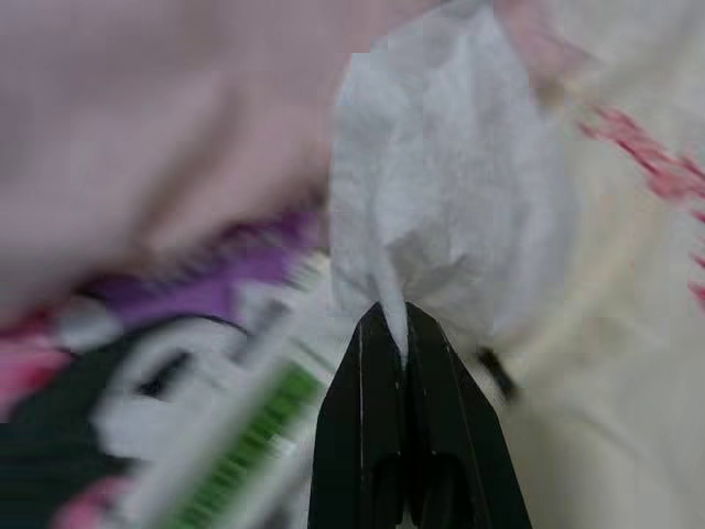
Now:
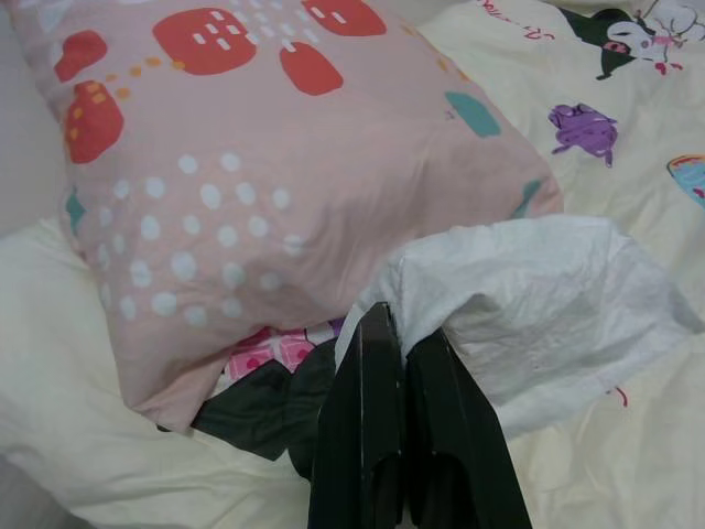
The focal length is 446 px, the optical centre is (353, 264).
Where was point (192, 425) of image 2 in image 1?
out of view
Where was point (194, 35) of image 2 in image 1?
out of view
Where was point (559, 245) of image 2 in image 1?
moved
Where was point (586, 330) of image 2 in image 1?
moved
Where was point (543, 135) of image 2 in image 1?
out of view
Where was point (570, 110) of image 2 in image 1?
out of view
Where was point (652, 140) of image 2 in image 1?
out of view
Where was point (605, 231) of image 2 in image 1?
moved
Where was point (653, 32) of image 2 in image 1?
out of view
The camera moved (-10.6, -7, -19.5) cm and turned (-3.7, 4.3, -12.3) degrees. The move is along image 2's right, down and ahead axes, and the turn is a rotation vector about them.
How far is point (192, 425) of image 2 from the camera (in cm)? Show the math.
Match in image 1: out of view, so can't triangulate
Depth ~ 30.2 cm
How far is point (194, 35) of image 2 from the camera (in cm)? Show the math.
Match in image 1: out of view, so can't triangulate
Depth ~ 33.6 cm
